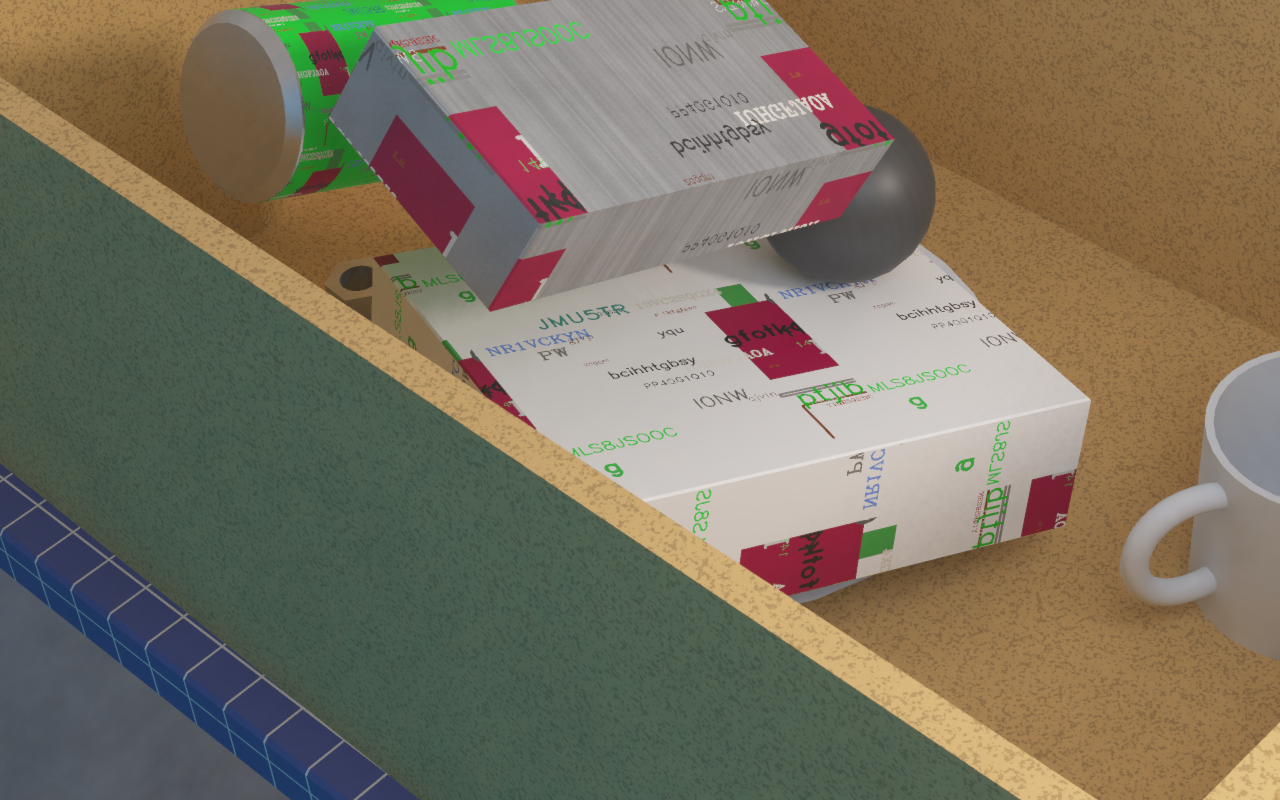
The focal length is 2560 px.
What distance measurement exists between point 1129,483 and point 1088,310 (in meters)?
0.101

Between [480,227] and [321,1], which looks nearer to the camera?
[480,227]

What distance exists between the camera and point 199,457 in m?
0.875

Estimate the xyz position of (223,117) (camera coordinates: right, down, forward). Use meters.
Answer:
(-0.142, -0.097, 0.877)

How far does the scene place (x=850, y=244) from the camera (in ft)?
3.027

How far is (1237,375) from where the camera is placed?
91.2 centimetres

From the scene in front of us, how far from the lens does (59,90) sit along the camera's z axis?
1.013 meters

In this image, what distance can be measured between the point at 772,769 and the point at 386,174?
0.763 ft

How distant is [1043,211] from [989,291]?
5.4 cm

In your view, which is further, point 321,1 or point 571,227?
point 321,1

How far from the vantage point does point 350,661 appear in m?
0.875

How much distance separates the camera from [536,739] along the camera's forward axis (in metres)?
0.796

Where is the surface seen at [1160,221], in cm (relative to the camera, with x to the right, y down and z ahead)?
(21.3, -7.3, 104.9)

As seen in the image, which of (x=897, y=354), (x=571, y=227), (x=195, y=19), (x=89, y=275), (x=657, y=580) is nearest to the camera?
(x=657, y=580)

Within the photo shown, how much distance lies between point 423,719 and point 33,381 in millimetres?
216

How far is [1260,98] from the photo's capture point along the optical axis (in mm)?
973

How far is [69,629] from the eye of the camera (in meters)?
1.486

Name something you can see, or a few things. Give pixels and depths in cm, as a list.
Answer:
- box (603, 136): 80.8 cm
